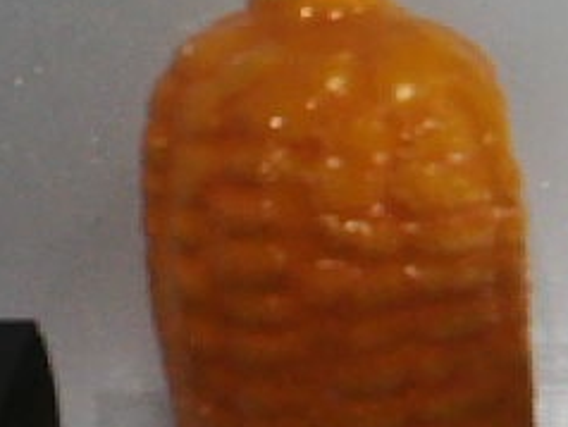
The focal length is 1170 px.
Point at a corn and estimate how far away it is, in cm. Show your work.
Location: (335, 211)
Endpoints: (163, 344), (525, 322)
Apparent size = √((525 - 163)² + (344 - 322)²) = 363 px
Real size ≈ 3.9 cm
Depth = focal length × real size / apparent size = 1170 × 3.9 / 363 = 12.6 cm
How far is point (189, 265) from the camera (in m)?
0.123
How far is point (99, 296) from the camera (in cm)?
15.8
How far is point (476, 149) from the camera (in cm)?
12.2
